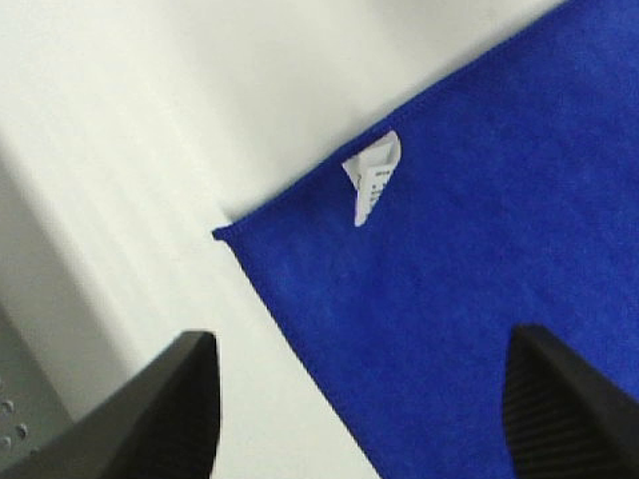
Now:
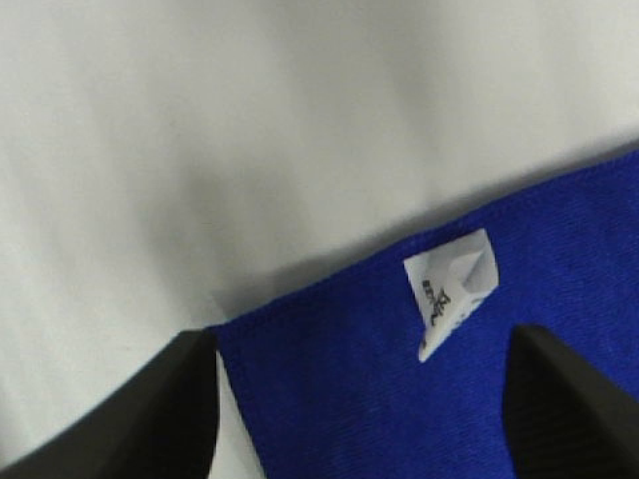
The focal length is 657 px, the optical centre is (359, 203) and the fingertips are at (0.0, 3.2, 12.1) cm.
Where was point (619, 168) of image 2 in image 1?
[482, 66]
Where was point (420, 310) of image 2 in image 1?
[358, 194]
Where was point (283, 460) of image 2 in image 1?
[292, 322]
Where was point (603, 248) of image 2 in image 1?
[487, 128]
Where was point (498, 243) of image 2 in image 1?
[406, 138]
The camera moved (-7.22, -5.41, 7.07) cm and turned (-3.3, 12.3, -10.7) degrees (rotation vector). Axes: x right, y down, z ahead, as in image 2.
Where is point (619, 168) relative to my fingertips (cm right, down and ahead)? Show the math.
Match in image 1: (482, 66)
Lens distortion: small
With the camera's turn undone = (482, 66) rotated by (3.3, -12.3, 10.7) degrees = (367, 41)
Disparity in x = 367 - 619 = -252 px
Pixels from centre = 367 - 359 = 8 px
Depth = (focal length * move right - pixels from centre * move ahead) / disparity = (657 * (-7.22) - 8 * 7.07) / (-252) = (-4743.54 - 56.56) / (-252) = -4800.1 / (-252) = 19.0 cm
Right of the camera = (x - centre x) * depth / focal length = (619 - 359) * 19.0 / 657 = 7.5 cm
Down from the camera = (y - centre y) * depth / focal length = (168 - 203) * 19.0 / 657 = -1.0 cm
From the fingertips = (right, down, depth) - fingertips = (7.5, -1.0, 19.0) - (0.0, 3.2, 12.1) = (7.5, -4.2, 6.9) cm
Would the fingertips close on that exact spot? no
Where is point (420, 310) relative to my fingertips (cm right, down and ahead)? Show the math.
Match in image 1: (358, 194)
Lens distortion: small
With the camera's turn undone = (358, 194) rotated by (3.3, -12.3, 10.7) degrees = (221, 142)
Disparity in x = 221 - 420 = -199 px
Pixels from centre = 221 - 359 = -138 px
Depth = (focal length * move right - pixels from centre * move ahead) / disparity = (657 * (-7.22) - (-138) * 7.07) / (-199) = (-4743.54 - (-975.66)) / (-199) = -3767.88 / (-199) = 18.9 cm
Right of the camera = (x - centre x) * depth / focal length = (420 - 359) * 18.9 / 657 = 1.8 cm
Down from the camera = (y - centre y) * depth / focal length = (310 - 203) * 18.9 / 657 = 3.1 cm
From the fingertips = (right, down, depth) - fingertips = (1.8, 3.1, 18.9) - (0.0, 3.2, 12.1) = (1.8, -0.1, 6.8) cm
Would the fingertips close on that exact spot? no
